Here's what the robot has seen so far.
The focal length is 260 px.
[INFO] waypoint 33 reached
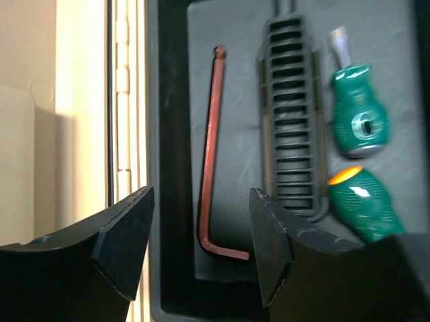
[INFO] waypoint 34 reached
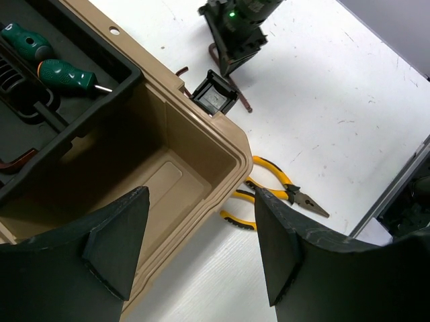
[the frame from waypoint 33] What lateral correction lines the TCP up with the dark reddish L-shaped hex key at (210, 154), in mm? right 5
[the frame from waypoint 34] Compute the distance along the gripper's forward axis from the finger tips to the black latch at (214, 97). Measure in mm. 200
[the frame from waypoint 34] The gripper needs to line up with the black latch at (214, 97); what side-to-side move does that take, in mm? right 9
